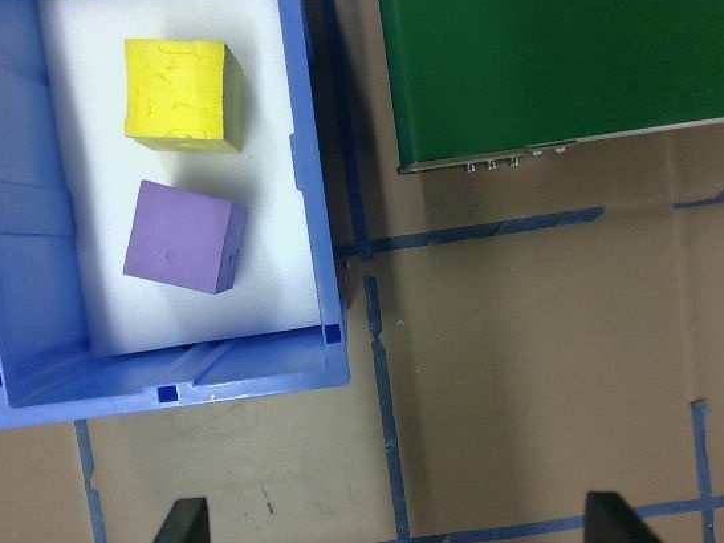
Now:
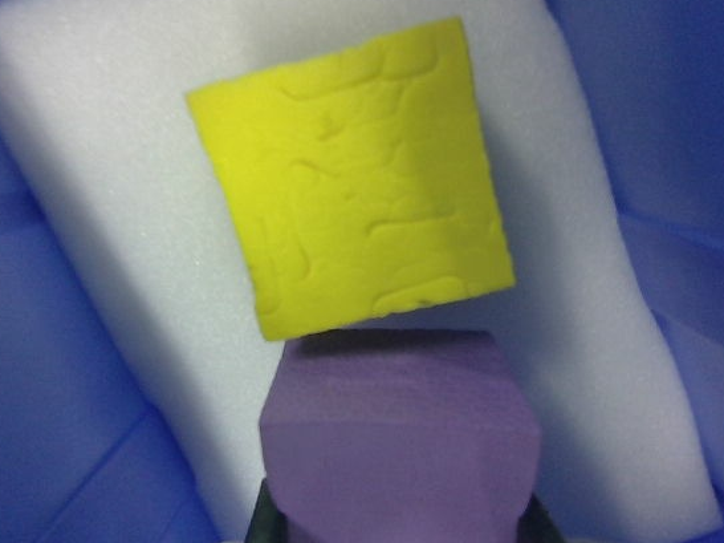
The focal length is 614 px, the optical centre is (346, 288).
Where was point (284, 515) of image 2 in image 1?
on the gripper
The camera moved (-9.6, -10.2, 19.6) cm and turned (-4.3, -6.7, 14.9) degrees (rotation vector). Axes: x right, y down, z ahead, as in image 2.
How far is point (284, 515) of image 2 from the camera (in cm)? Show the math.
Same point in image 1: it moves with the camera, so can't triangulate
Depth ≈ 13.2 cm
